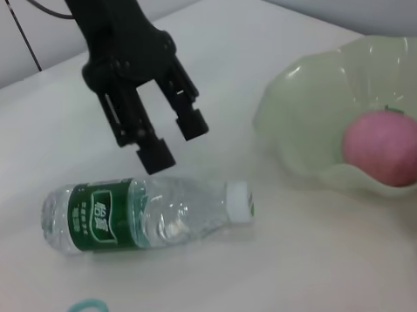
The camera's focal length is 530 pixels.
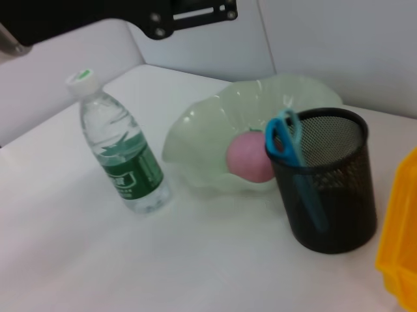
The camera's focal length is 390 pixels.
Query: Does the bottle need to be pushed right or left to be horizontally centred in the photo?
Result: Right
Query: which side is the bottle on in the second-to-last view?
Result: Left
